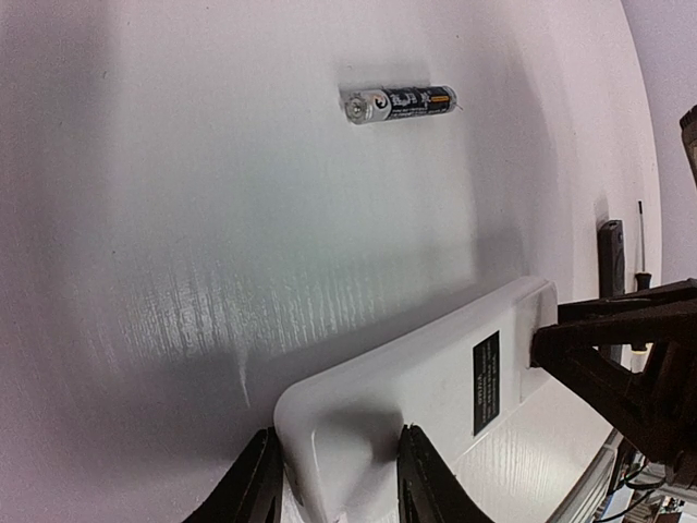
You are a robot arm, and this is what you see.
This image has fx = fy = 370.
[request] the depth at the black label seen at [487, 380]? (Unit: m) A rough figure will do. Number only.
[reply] 0.12
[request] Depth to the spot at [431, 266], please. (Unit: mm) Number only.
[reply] 126
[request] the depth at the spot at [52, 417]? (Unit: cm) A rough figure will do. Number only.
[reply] 6
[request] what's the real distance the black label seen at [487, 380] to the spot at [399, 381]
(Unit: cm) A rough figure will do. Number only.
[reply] 4
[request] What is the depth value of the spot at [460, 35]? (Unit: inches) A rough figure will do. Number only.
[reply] 5
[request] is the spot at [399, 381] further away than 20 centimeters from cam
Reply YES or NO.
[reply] NO.
